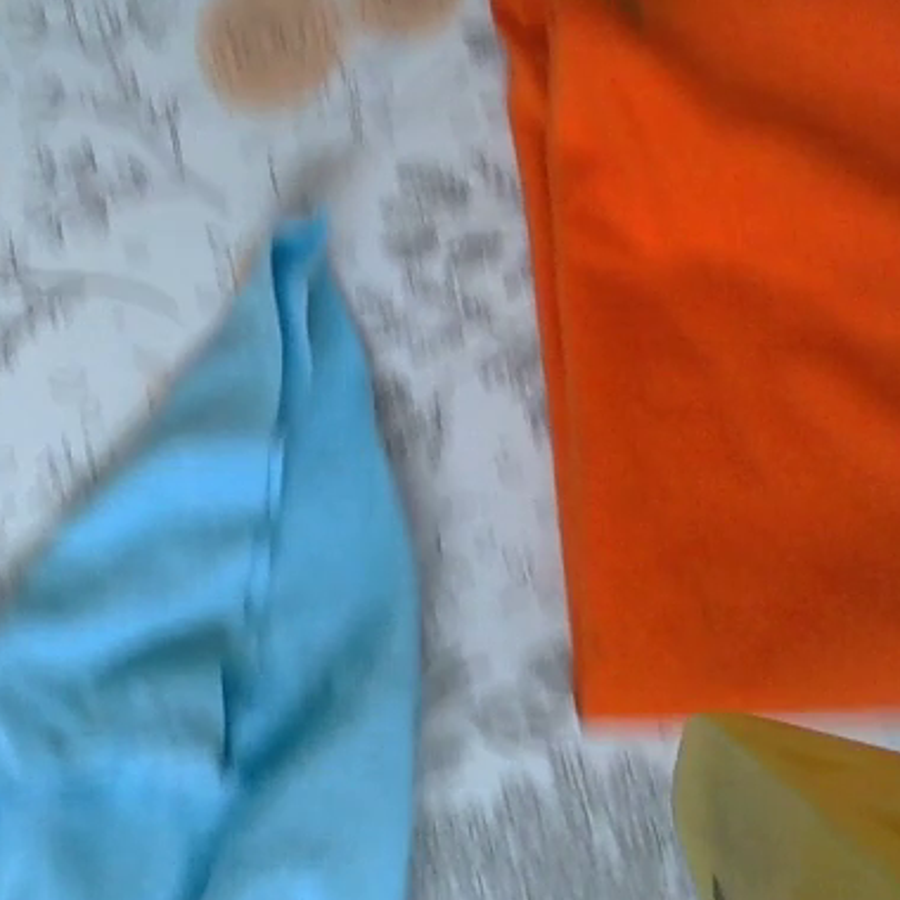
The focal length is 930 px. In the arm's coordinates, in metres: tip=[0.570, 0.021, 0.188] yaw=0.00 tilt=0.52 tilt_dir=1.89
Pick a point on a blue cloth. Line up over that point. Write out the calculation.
Blue cloth: pixel (183, 706)
Where the gripper would land: (423, 568)
Error right in the image ≈ -0.067 m
Error up in the image ≈ -0.039 m
Image right, in the arm's axes = (cos(yaw), sin(yaw)) = (cos(0.00), sin(0.00)) = (1.000, 0.000)
Image up, in the arm's axes = (-sin(yaw), cos(yaw)) = (0.000, 1.000)
Move = error right × image right + error up × image up = -0.067 × (1.000, 0.000) + (-0.039) × (0.000, 1.000) = (-0.067, -0.039) m
New position = tip + move = (0.570, 0.021) + (-0.067, -0.039) = (0.503, -0.018) m
Distance to move = √((-0.067)² + (-0.039)²) = 0.078 m
Lined up before moving (within 0.02 m)? 0.078 ≥ 0.02, so no
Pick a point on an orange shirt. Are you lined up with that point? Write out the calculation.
Orange shirt: pixel (789, 95)
Where the gripper would land: (423, 568)
Error right in the image ≈ 0.088 m
Error up in the image ≈ 0.111 m
Image right, in the arm's axes = (cos(yaw), sin(yaw)) = (cos(0.00), sin(0.00)) = (1.000, 0.000)
Image up, in the arm's axes = (-sin(yaw), cos(yaw)) = (0.000, 1.000)
Move = error right × image right + error up × image up = 0.088 × (1.000, 0.000) + 0.111 × (0.000, 1.000) = (0.088, 0.111) m
New position = tip + move = (0.570, 0.021) + (0.088, 0.111) = (0.658, 0.132) m
Distance to move = √(0.088² + 0.111²) = 0.142 m
Lined up (within 0.02 m)? 0.142 ≥ 0.02, so no
